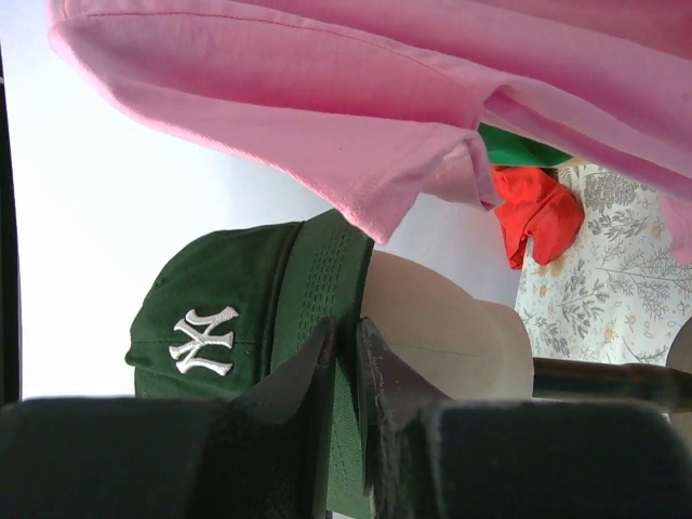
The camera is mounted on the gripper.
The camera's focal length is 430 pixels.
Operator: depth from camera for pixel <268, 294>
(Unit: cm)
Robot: Around 19.7 cm
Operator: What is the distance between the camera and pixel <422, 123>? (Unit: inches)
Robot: Around 7.3 in
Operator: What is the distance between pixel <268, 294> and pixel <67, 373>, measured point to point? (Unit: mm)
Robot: Around 839 mm
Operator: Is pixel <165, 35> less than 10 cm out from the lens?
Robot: No
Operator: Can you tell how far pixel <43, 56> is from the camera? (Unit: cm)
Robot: Around 71.3 cm
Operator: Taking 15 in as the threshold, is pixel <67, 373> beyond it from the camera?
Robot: Yes
